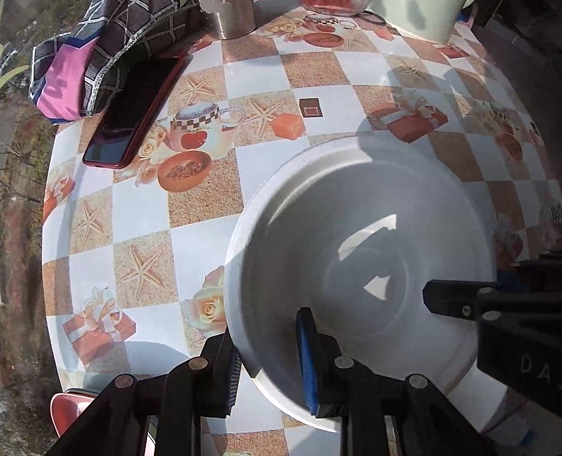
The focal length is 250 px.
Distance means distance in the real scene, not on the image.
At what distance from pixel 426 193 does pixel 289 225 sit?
0.074 metres

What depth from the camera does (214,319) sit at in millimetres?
172

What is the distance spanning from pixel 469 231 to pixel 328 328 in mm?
96

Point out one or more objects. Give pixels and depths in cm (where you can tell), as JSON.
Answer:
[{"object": "red case", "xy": [133, 114], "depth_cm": 21.0}, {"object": "white bowl", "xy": [362, 260], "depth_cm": 13.7}, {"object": "pale spotted mug", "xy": [418, 6]}, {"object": "desk", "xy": [205, 78], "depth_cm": 22.6}, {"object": "steel tumbler", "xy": [228, 13]}]

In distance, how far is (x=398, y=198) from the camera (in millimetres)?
122

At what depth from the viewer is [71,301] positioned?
174 mm

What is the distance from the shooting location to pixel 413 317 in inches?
4.91

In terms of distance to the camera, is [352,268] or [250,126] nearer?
[352,268]

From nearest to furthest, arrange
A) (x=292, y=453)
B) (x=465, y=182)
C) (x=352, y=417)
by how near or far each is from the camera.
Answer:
(x=352, y=417) → (x=292, y=453) → (x=465, y=182)

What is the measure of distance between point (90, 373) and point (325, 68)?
15.34 inches

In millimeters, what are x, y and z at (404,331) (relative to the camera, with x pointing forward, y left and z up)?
(122, -72, -58)

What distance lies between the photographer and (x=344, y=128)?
0.676ft

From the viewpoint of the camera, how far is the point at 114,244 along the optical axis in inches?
7.34

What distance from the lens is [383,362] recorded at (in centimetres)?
11.6

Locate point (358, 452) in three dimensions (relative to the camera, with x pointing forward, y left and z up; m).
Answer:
(0.035, -0.017, -0.047)

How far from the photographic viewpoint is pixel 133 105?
0.213 metres

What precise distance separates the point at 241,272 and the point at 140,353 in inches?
5.69

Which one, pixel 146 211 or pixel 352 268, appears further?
pixel 146 211
